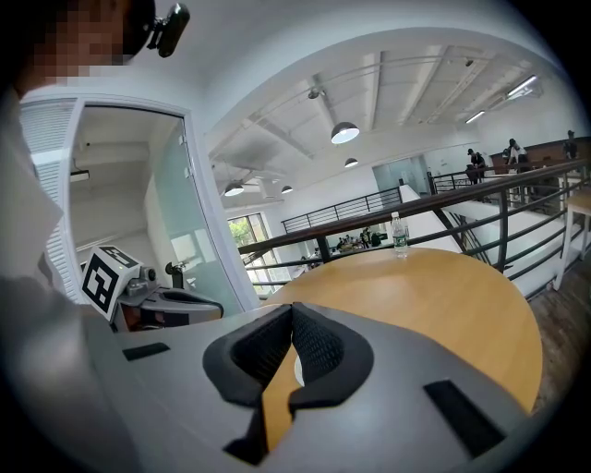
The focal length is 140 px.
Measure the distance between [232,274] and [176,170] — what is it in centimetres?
108.7

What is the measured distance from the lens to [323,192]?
229.03 inches

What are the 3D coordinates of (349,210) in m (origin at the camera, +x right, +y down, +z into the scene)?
(2.292, -0.978, 5.628)

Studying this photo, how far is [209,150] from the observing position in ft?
4.25

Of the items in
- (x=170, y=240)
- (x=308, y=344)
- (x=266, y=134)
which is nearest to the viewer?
(x=308, y=344)

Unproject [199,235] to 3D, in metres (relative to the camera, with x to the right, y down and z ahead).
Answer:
(-0.826, 0.016, 1.060)

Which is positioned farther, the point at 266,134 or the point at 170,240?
the point at 266,134

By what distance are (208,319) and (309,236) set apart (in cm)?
84.4

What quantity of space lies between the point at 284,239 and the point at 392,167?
6.25m

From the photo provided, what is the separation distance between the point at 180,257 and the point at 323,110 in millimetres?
4233

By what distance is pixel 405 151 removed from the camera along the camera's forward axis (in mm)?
4251

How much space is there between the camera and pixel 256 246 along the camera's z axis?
1182 millimetres

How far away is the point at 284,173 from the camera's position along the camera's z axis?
561.4 centimetres

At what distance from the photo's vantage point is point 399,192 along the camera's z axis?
15.708 feet

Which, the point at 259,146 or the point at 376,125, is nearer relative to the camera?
the point at 259,146

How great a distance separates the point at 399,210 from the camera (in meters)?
0.67

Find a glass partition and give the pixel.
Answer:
(199, 222)

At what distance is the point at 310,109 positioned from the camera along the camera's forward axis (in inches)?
110.29
